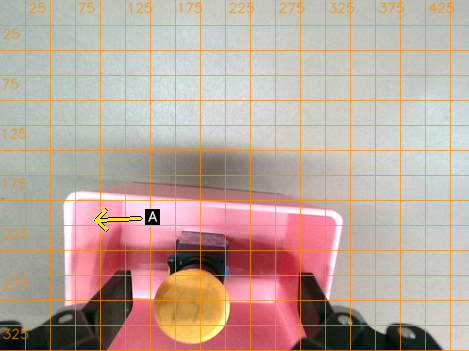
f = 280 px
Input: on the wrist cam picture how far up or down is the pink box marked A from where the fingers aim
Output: 0.033 m up
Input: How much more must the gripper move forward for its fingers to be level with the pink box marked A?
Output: 0.007 m
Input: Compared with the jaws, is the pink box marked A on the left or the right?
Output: left
